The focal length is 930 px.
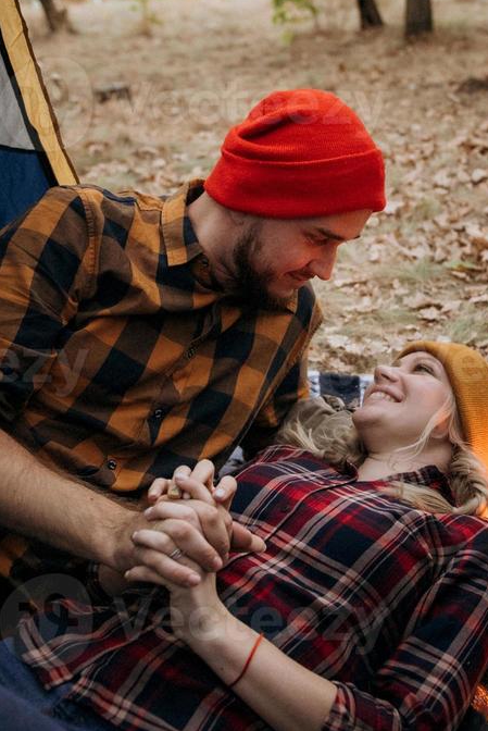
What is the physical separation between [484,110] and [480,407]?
5532mm

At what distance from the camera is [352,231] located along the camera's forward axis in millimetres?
2519

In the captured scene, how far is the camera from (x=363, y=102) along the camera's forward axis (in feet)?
26.2

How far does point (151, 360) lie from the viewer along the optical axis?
2485 mm

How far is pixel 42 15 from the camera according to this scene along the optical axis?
12956 millimetres

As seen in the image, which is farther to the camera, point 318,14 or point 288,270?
point 318,14

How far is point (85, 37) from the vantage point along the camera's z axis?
1113cm

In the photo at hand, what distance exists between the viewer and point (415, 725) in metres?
1.88

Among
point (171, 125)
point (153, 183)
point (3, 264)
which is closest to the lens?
point (3, 264)

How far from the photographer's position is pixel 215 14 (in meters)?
12.0

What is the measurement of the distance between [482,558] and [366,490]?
0.36m

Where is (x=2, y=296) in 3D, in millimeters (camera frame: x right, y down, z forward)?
(-579, -165, 2249)

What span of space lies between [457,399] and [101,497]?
1.01 meters

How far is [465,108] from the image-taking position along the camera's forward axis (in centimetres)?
756

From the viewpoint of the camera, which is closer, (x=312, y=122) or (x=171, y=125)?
(x=312, y=122)

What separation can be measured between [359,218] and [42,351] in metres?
0.90

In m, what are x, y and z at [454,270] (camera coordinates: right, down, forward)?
(1.17, -0.53, 5.17)

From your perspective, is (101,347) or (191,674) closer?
(191,674)

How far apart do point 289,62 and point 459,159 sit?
3239 mm

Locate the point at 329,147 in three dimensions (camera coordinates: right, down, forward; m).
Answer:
(0.22, -0.56, 2.43)

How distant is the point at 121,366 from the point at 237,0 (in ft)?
37.9

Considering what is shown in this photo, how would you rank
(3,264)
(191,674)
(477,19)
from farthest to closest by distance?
(477,19), (3,264), (191,674)

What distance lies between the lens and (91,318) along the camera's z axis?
95.2 inches
